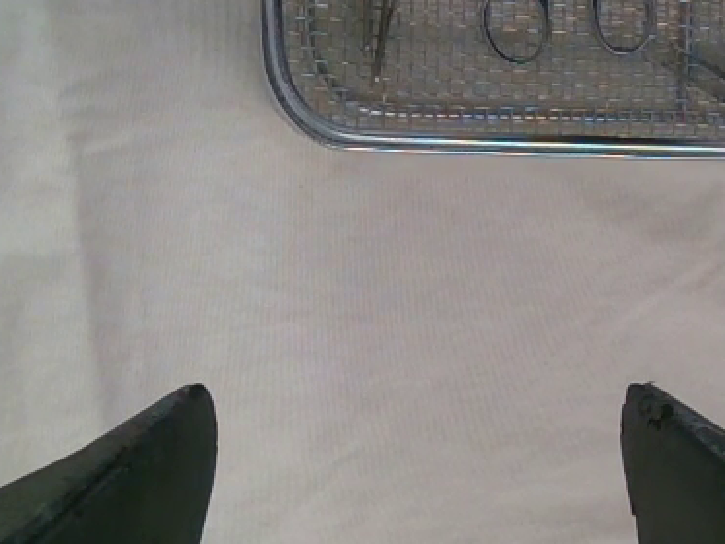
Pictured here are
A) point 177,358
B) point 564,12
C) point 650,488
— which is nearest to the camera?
point 650,488

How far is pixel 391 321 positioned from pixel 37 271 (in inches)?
4.90

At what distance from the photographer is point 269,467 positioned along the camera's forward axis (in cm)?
30.9

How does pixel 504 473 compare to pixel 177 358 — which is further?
pixel 504 473

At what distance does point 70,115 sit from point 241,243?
71mm

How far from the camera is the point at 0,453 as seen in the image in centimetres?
29.0

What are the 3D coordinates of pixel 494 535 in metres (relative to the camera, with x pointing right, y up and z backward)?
(0.054, -0.106, -0.330)

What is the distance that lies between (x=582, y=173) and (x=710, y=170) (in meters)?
0.059

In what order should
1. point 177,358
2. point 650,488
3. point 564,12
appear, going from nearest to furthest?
point 650,488 < point 177,358 < point 564,12

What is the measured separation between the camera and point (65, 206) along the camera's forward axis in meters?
0.291

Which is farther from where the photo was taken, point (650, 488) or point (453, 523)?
point (453, 523)

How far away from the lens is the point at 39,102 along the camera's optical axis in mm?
287

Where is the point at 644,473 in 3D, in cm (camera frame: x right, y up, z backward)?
(4.5, -3.2, -12.9)

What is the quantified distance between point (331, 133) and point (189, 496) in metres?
0.145

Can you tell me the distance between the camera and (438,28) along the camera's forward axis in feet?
1.023

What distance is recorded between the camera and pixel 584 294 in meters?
0.331

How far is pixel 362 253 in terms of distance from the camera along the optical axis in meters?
0.312

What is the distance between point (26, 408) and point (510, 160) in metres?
0.196

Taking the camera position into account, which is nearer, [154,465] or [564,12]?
[154,465]

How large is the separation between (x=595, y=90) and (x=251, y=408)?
181 millimetres

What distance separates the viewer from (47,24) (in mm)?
287

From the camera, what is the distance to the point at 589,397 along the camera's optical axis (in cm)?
33.4

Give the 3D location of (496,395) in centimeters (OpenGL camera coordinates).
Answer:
(5.4, -4.9, -32.6)
